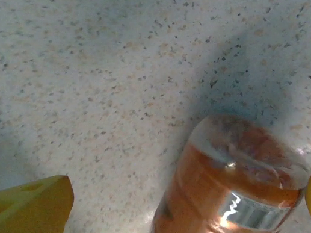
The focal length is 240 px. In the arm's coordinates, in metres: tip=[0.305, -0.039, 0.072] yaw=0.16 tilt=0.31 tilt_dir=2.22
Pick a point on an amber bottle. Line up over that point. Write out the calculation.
Amber bottle: pixel (232, 194)
Spot straight below the gripper: (191, 177)
Offset right in the image ≈ 0.017 m
Offset up in the image ≈ -0.002 m
Image right, in the arm's axes = (cos(yaw), sin(yaw)) = (cos(0.16), sin(0.16)) = (0.987, 0.159)
Image up, in the arm's axes = (-sin(yaw), cos(yaw)) = (-0.159, 0.987)
Move = offset right * image right + offset up * image up = 0.017 * (0.987, 0.159) + (-0.002) * (-0.159, 0.987) = (0.017, 0.001) m
Goal = tip + move = (0.305, -0.039) + (0.017, 0.001) = (0.322, -0.038) m
Length of the move = sqrt(0.017^2 + 0.001^2) = 0.017 m
Lined up to begin with (within 0.02 m)? 0.017 < 0.02, so yes
